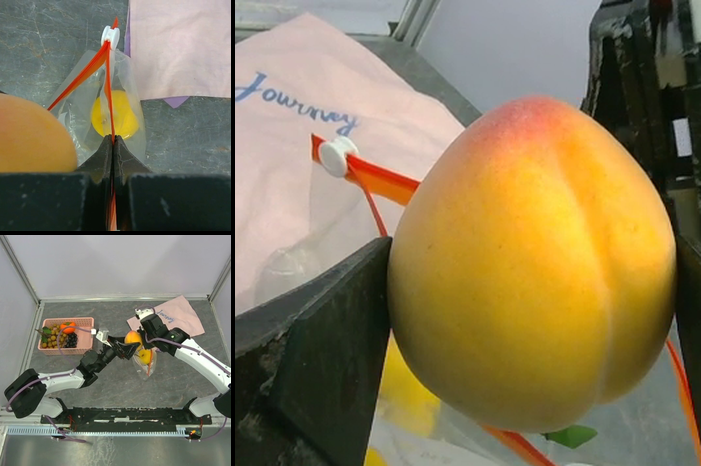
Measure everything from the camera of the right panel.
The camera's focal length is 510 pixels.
Prompt: Could you tell me the width of the peach near 535,263, in centimetres? Just the number.
Response: 7.2

